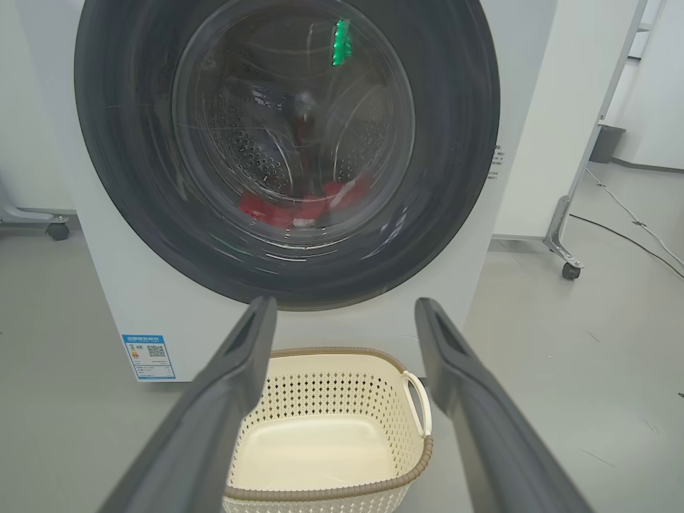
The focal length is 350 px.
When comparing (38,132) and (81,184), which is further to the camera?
(38,132)

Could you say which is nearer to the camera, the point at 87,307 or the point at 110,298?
the point at 110,298

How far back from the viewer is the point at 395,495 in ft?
1.296

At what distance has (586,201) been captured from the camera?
1746 mm

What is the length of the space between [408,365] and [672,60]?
9.863 ft

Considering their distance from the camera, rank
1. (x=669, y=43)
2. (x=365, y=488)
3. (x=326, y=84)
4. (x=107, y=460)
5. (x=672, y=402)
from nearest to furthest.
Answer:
(x=365, y=488) → (x=326, y=84) → (x=107, y=460) → (x=672, y=402) → (x=669, y=43)

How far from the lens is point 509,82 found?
15.53 inches

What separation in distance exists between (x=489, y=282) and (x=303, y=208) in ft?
2.323

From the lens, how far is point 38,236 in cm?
106.2

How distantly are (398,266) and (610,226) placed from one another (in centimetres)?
150.3

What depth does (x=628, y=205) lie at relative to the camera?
5.733 feet

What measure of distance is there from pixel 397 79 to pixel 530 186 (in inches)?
33.65

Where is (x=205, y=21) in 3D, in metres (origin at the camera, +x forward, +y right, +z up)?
(0.368, -0.147, 0.253)

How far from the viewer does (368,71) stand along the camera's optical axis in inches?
16.01

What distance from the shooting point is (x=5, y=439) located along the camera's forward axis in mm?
526

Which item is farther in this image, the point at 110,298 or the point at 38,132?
the point at 38,132

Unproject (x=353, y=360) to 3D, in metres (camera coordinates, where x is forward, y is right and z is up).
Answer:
(0.548, 0.017, -0.164)

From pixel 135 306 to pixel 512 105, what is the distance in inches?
23.15

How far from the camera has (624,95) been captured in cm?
232.3

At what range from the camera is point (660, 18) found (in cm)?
205.0

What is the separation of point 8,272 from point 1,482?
2.140ft

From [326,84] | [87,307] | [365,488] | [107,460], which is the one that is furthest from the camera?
[87,307]

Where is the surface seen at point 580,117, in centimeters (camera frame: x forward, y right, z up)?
(95.1, 67.7, 39.6)
